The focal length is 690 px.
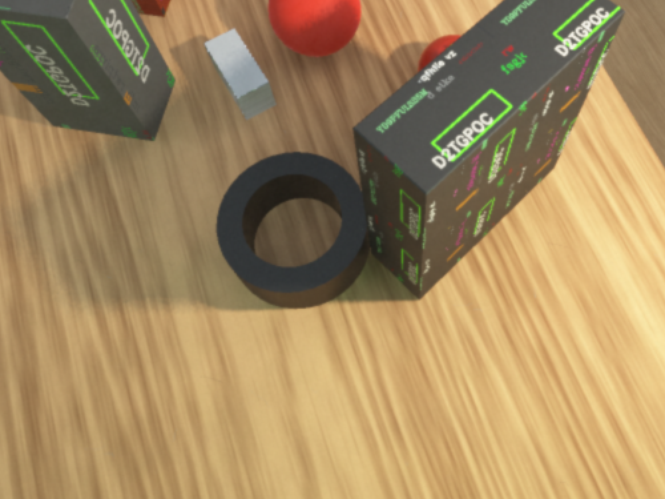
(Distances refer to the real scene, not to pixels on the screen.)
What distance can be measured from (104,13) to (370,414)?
0.350 meters

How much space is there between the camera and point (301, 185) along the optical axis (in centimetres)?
56.0

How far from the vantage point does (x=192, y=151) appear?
2.001ft

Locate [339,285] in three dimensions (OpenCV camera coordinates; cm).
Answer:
(0.6, 2.7, 53.2)

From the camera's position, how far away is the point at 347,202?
0.527 meters

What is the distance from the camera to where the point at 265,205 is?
1.867ft

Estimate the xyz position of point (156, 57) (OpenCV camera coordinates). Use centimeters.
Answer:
(-14.9, -16.3, 58.9)

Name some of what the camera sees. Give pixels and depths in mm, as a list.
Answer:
- block [240,73]: 587 mm
- box [59,31]: 473 mm

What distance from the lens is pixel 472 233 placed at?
51.0 centimetres

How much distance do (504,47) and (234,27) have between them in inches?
13.79

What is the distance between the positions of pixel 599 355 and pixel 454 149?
0.831 ft

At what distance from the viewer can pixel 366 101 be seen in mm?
609

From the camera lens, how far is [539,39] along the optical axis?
0.371 meters

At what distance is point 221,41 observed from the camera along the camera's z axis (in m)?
0.600
